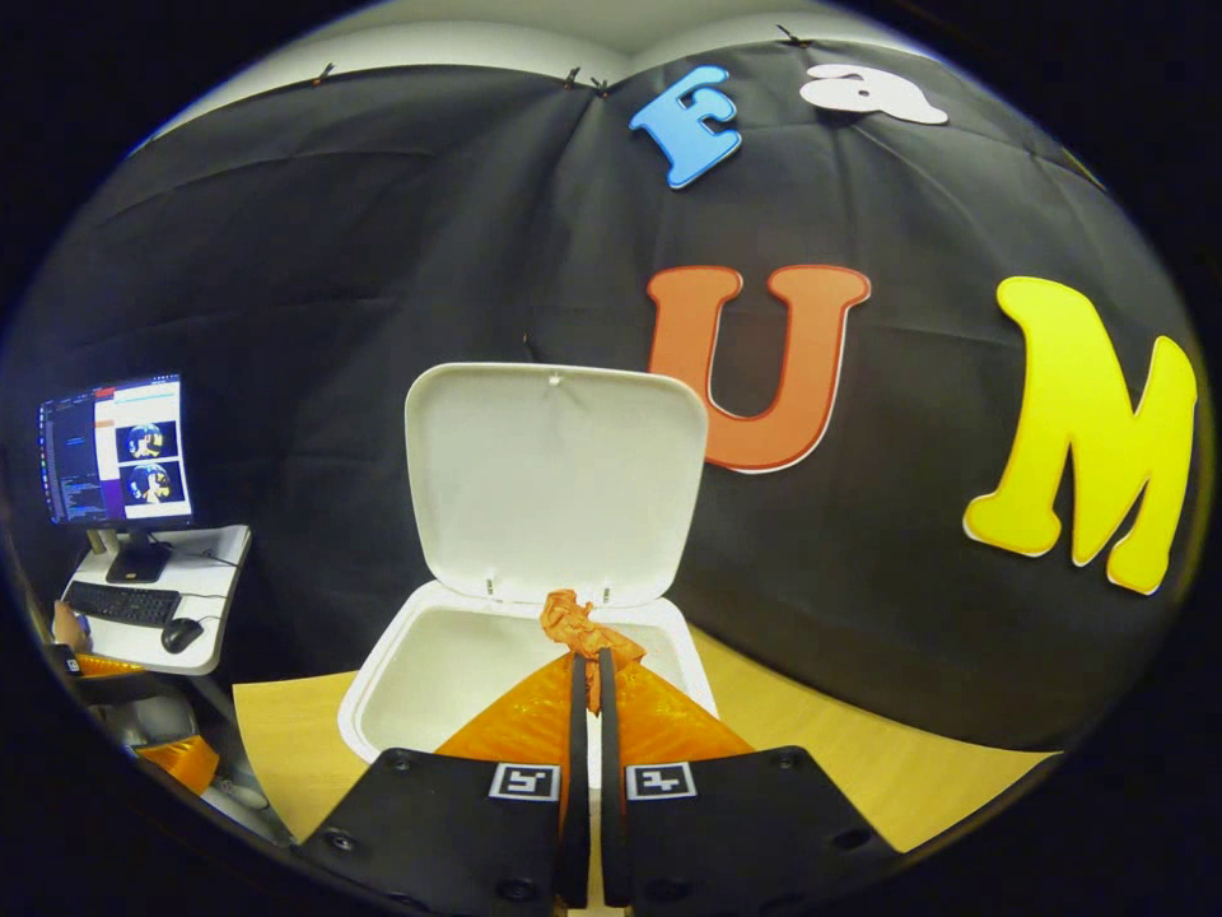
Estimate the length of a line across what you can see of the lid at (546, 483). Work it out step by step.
Physical size ≈ 20.5 cm
Edges: (409, 478), (697, 489)
Apparent size = √((697 - 409)² + (489 - 478)²) = 288 px
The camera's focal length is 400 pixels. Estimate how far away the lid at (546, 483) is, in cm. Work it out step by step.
Distance from the camera = focal length × physical size / apparent size = 400 × 20.5 / 288 = 28.5 cm
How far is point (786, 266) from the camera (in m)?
0.406
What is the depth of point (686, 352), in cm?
54.5
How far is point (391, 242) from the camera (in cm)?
60.8
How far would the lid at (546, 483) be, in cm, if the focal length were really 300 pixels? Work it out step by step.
Distance from the camera = focal length × physical size / apparent size = 300 × 20.5 / 288 = 21.4 cm
